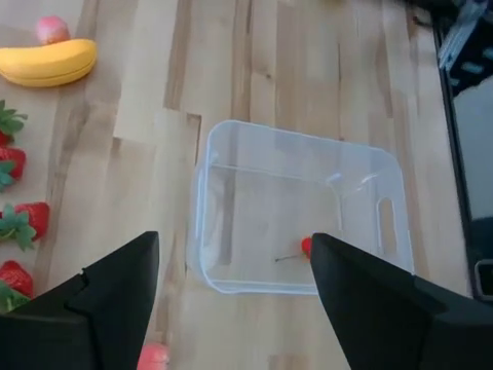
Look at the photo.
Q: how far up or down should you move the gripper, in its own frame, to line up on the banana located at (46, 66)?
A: 5.7 cm up
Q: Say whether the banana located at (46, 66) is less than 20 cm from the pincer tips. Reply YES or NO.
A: NO
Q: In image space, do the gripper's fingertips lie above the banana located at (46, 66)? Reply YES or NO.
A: NO
